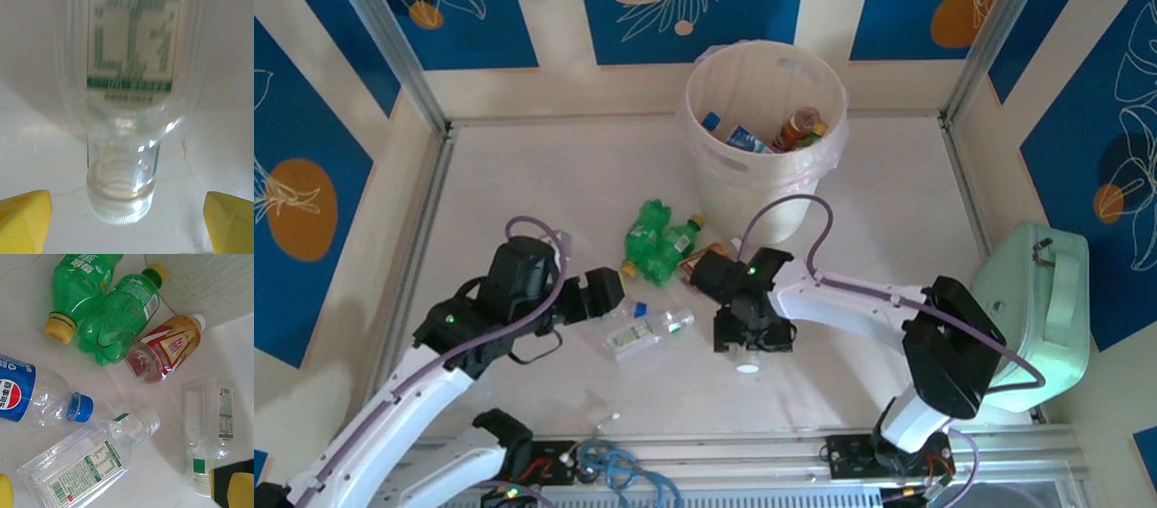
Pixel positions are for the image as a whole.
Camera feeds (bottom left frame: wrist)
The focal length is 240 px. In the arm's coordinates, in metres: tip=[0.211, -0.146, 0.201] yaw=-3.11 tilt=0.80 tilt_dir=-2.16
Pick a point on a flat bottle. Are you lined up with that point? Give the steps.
Flat bottle: pixel (82, 470)
Spot straight below the gripper: (33, 459)
Gap right in the picture ~ 0.037 m
Gap up in the picture ~ -0.009 m
Picture right, in the arm's axes = (cos(yaw), sin(yaw)) = (cos(-3.11), sin(-3.11)) = (-1.000, -0.032)
Picture up, in the arm's axes = (-sin(yaw), cos(yaw)) = (0.032, -1.000)
Move = gap right * picture right + gap up * picture up = 0.037 * (-1.000, -0.032) + (-0.009) * (0.032, -1.000) = (-0.037, 0.008) m
Goal = tip + move = (0.211, -0.146) + (-0.037, 0.008) = (0.174, -0.138) m
Distance to move = sqrt((-0.037)**2 + 0.008**2) = 0.038 m
Lined up (within 0.02 m)? 0.038 >= 0.02, so no
